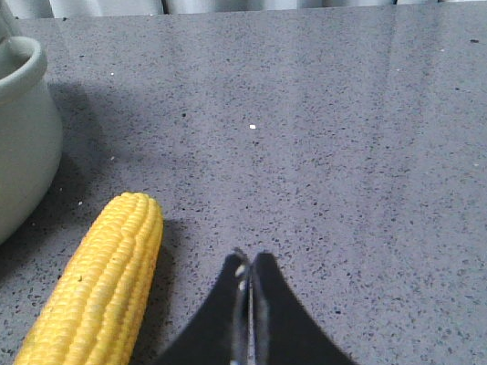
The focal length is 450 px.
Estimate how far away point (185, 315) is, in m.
0.256
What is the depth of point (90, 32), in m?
0.558
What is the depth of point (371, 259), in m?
0.278
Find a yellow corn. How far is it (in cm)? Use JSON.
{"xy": [77, 346], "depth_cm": 19.5}
